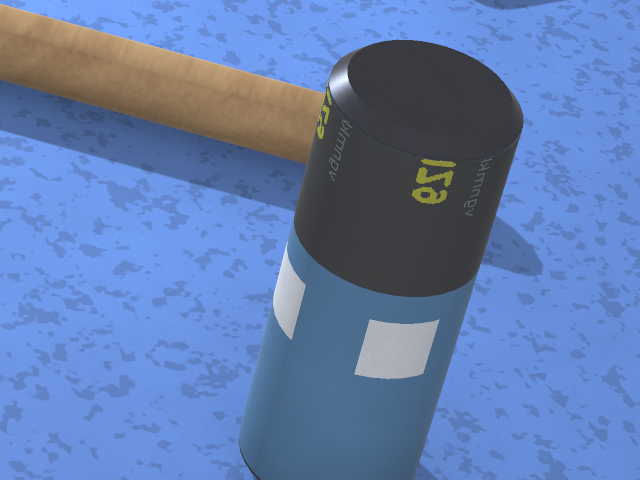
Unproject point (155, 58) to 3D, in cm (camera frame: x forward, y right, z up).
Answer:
(87.9, -5.5, 6.1)

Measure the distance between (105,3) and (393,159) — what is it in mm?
296

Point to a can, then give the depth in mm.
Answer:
[379, 263], 695 mm

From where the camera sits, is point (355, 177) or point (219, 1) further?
point (219, 1)

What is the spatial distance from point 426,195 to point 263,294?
15.8 centimetres

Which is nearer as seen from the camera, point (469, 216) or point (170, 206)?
point (469, 216)

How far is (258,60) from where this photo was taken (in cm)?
94.0

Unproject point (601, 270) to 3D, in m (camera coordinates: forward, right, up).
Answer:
(0.880, 0.094, -0.010)

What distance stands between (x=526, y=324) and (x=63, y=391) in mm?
161

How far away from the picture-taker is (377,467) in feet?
2.427

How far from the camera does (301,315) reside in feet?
2.353

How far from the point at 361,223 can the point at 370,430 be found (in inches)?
2.73

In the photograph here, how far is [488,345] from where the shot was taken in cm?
83.3

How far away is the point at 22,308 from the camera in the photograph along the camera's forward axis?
79.9 cm

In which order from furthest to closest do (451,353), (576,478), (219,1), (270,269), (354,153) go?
(219,1), (270,269), (576,478), (451,353), (354,153)

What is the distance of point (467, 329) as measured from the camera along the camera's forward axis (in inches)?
32.98

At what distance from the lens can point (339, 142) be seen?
2.250 ft

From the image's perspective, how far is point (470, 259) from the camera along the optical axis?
70.6 cm
